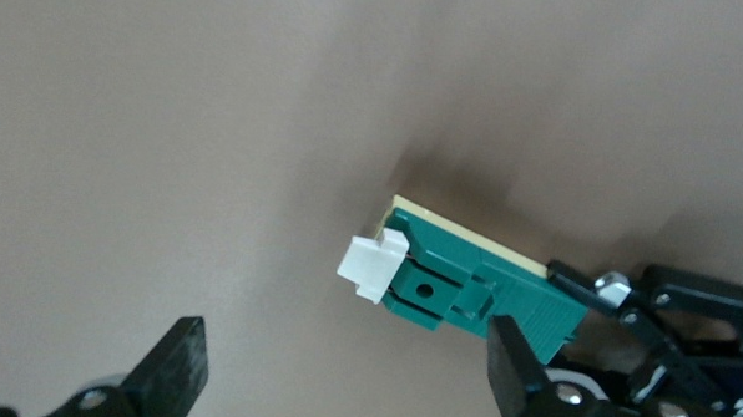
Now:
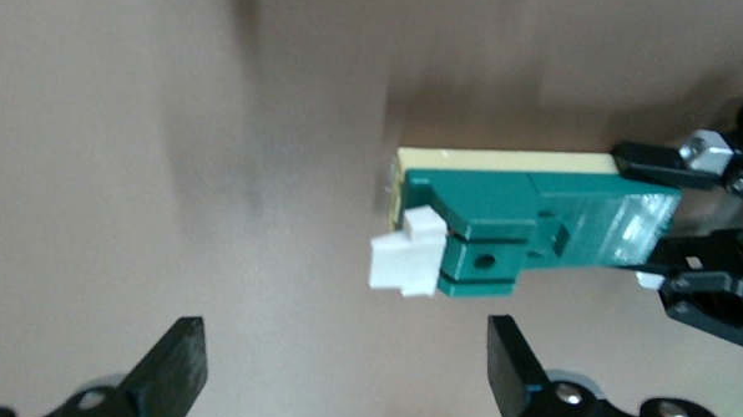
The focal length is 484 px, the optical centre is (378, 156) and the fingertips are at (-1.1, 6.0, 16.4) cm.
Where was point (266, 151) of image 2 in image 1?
[305, 156]
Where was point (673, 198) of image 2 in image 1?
[580, 313]
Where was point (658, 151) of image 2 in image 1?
[581, 276]
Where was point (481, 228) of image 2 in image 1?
[432, 259]
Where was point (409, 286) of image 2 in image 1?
[364, 287]
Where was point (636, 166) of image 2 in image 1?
[560, 276]
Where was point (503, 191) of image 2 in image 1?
[457, 247]
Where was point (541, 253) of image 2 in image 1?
[468, 316]
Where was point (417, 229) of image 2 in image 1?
[388, 240]
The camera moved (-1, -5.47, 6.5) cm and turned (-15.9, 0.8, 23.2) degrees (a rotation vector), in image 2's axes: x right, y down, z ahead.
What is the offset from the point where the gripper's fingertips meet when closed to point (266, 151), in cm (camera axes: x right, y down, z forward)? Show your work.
Match in image 1: (305, 156)
Lens distortion: small
Corrected for the turn = (305, 156) rotated by (15.9, -0.8, -23.2) degrees = (274, 54)
Shift in y = 54 - 151 = -97 px
Pixels from centre = 54 - 156 = -102 px
Depth = (focal length · move down - pixels from centre · move ahead) / shift = (484 · (-5.47) - (-102) · 6.5) / (-97) = (-2647.48 - (-663)) / (-97) = -1984.48 / (-97) = 20.5 cm
Right of the camera = (x - centre x) · depth / focal length = (266 - 378) · 20.5 / 484 = -4.7 cm
Down from the camera = (y - centre y) · depth / focal length = (151 - 156) · 20.5 / 484 = -0.2 cm
Offset = (right, down, depth) - fingertips = (-4.7, -0.2, 20.5) - (-1.1, 6.0, 16.4) = (-3.6, -6.2, 4.1) cm
Between the fingers? no
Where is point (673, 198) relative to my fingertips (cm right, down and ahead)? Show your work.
Match in image 1: (580, 313)
Lens distortion: small
Corrected for the turn = (580, 313) rotated by (15.9, -0.8, -23.2) degrees = (585, 90)
Shift in y = 90 - 198 = -108 px
Pixels from centre = 90 - 156 = -66 px
Depth = (focal length · move down - pixels from centre · move ahead) / shift = (484 · (-5.47) - (-66) · 6.5) / (-108) = (-2647.48 - (-429)) / (-108) = -2218.48 / (-108) = 20.5 cm
Right of the camera = (x - centre x) · depth / focal length = (673 - 378) · 20.5 / 484 = 12.5 cm
Down from the camera = (y - centre y) · depth / focal length = (198 - 156) · 20.5 / 484 = 1.8 cm
Offset = (right, down, depth) - fingertips = (12.5, 1.8, 20.5) - (-1.1, 6.0, 16.4) = (13.6, -4.2, 4.1) cm
Between the fingers? no
